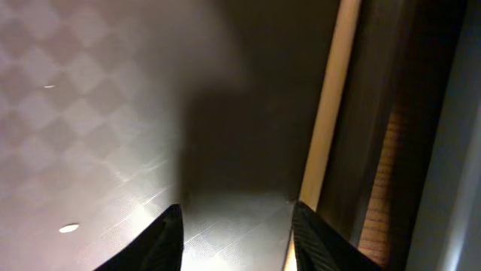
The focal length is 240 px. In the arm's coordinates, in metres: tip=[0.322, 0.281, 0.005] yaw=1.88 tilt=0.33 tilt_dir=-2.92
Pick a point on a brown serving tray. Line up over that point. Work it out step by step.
Brown serving tray: pixel (89, 113)
Where the gripper would land: (237, 213)
Gap right in the picture ≈ -0.059 m
Gap up in the picture ≈ 0.042 m
Picture right, in the arm's axes = (cos(yaw), sin(yaw)) = (cos(1.88), sin(1.88)) = (-0.304, 0.953)
Picture up, in the arm's axes = (-sin(yaw), cos(yaw)) = (-0.953, -0.304)
Move = gap right * picture right + gap up * picture up = -0.059 * (-0.304, 0.953) + 0.042 * (-0.953, -0.304) = (-0.022, -0.069) m
Target = tip + move = (0.322, 0.281) + (-0.022, -0.069) = (0.300, 0.212) m
Distance to move = sqrt((-0.022)^2 + (-0.069)^2) = 0.072 m
Lined up before the move (within 0.02 m)? 0.072 >= 0.02, so no
